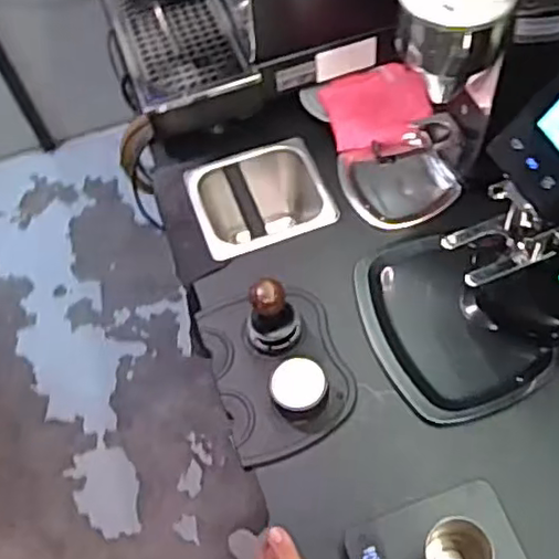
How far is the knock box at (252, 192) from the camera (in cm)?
98.7
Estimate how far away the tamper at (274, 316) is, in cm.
77.6
